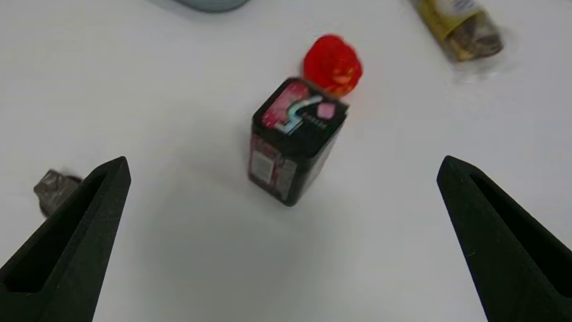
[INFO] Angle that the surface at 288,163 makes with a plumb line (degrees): 0
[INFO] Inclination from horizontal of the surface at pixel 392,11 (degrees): 0
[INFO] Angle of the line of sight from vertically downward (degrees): 28
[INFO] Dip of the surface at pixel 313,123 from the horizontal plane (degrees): 2
